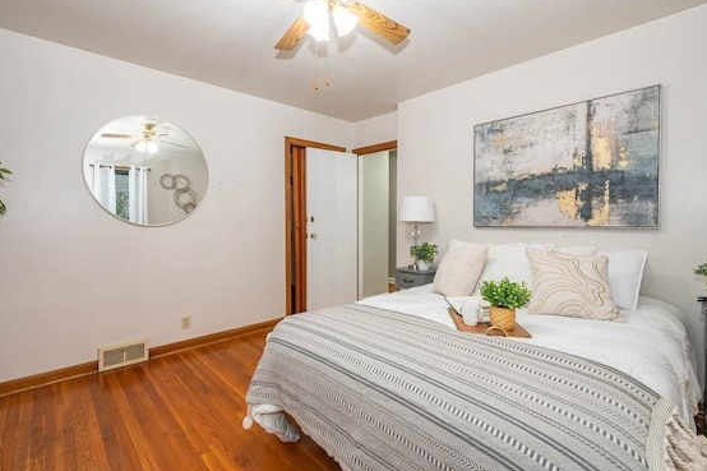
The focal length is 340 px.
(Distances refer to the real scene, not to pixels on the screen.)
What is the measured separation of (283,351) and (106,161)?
7.29 feet

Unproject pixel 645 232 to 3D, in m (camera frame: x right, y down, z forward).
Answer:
(1.90, -0.01, 2.26)

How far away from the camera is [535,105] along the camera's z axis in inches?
107

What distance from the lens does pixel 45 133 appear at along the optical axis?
7.72 ft

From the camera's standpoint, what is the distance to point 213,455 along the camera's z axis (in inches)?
64.2

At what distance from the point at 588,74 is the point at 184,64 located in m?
3.07

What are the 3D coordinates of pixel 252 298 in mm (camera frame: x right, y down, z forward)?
(-1086, 672, 3528)

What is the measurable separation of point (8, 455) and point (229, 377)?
119 centimetres

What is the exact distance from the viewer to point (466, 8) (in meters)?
2.08

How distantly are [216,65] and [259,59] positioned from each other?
406 mm

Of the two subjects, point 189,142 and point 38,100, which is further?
point 189,142

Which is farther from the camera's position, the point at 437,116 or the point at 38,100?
the point at 437,116

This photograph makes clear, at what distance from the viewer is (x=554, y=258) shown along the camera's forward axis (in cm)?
197

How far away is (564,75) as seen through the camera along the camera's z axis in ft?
8.44

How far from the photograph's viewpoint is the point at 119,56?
2.63 metres

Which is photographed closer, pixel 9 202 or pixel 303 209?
pixel 9 202

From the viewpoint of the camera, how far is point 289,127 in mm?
3797

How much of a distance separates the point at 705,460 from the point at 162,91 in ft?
12.2

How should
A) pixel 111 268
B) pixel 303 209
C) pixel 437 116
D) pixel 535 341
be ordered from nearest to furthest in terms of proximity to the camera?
pixel 535 341 < pixel 111 268 < pixel 437 116 < pixel 303 209

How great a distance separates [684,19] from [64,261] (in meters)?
4.42

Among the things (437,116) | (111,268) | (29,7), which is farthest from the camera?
(437,116)

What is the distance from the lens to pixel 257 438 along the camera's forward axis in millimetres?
1767

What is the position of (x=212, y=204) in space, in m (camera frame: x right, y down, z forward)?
(-1.36, -0.29, 3.21)
